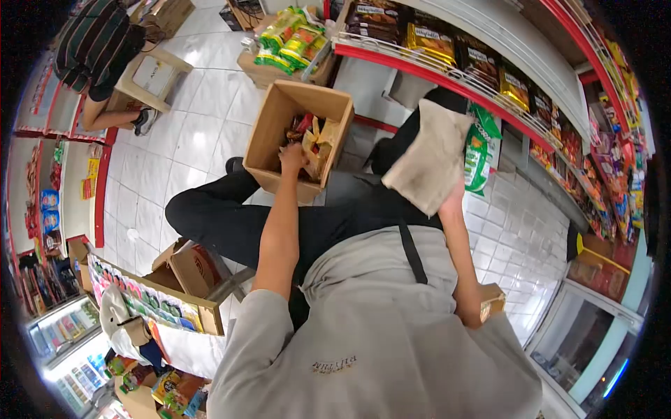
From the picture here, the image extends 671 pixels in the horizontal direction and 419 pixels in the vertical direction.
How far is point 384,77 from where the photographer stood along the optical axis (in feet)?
2.599

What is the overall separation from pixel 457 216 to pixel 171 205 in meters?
0.740

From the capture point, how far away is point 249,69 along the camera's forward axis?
73.5 cm

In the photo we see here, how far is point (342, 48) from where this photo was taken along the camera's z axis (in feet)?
1.462

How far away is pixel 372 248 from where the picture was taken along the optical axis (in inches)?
16.54

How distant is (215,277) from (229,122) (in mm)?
813

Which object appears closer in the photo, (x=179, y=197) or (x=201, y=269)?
(x=179, y=197)

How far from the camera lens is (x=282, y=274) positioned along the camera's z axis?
1.184ft

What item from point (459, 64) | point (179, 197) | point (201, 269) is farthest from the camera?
point (201, 269)

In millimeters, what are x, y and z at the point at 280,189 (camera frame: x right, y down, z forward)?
(-130, -45, 512)

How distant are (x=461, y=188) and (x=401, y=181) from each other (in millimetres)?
146

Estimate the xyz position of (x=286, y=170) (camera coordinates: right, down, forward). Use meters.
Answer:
(-0.130, -0.105, 0.583)

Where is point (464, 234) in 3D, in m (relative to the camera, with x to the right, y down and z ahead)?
(0.303, 0.062, 0.429)

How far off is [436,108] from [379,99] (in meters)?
0.515

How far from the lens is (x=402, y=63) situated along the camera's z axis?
1.491 ft

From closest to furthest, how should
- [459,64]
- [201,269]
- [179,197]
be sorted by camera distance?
1. [459,64]
2. [179,197]
3. [201,269]

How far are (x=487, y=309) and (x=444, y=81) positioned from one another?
1.162 metres

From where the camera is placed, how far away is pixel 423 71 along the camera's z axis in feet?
1.512

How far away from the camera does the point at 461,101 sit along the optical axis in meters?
0.548

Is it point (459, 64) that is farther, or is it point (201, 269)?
point (201, 269)

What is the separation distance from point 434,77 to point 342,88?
476 millimetres

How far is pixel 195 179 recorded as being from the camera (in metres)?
1.041
